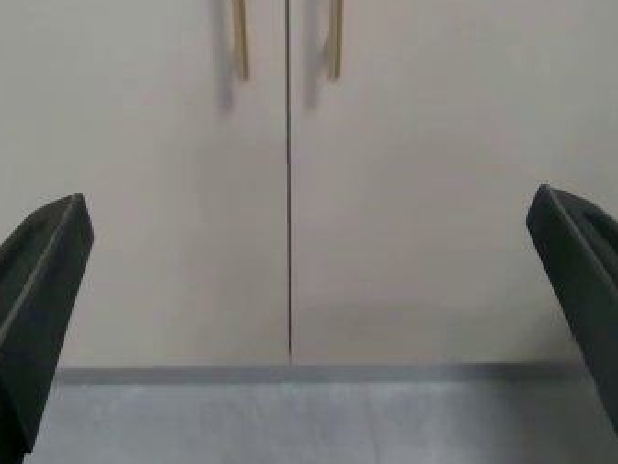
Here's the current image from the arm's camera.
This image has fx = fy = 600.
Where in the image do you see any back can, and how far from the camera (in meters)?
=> not in this picture
Is the point at [400, 271] at a shallower depth than the point at [490, 461]? Return a boolean.
=> true
